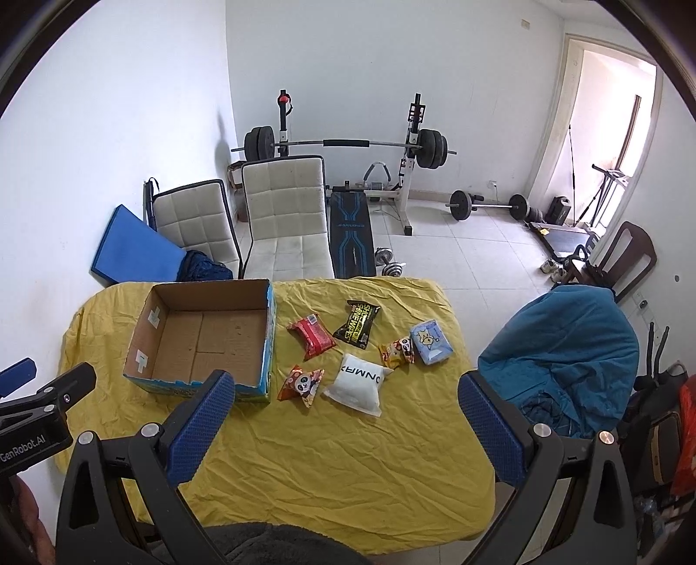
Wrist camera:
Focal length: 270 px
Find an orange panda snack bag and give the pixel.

<302, 385>

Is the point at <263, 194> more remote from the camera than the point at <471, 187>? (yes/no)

No.

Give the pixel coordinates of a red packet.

<312, 336>

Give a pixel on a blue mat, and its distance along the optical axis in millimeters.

<131, 244>, 794 mm

